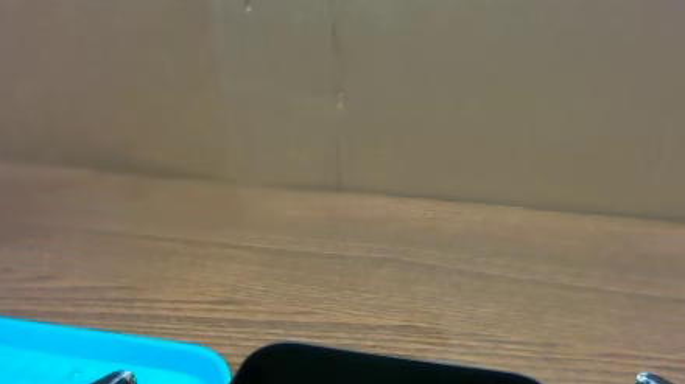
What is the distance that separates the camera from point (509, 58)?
536 millimetres

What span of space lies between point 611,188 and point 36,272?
60.9 centimetres

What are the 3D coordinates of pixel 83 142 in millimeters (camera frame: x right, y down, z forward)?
(-366, -70, 749)

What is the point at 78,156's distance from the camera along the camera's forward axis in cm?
76.3

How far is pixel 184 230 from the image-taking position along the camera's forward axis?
56.5 cm

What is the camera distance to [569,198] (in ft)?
1.909

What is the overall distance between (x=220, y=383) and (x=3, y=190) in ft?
1.701

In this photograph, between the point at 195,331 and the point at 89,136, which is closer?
the point at 195,331

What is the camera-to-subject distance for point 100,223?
59.1 centimetres

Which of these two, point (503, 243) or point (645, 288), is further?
point (503, 243)

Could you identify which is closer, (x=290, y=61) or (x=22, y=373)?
(x=22, y=373)

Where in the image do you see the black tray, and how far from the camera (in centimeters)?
(402, 380), 30.8 centimeters

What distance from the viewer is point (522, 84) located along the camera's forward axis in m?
0.544

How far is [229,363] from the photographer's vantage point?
36.8cm

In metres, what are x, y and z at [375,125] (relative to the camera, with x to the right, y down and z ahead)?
(0.042, -0.080, 0.608)

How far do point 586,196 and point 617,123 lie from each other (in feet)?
0.301

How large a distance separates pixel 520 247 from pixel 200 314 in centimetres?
31.8

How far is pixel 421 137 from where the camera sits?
599 millimetres
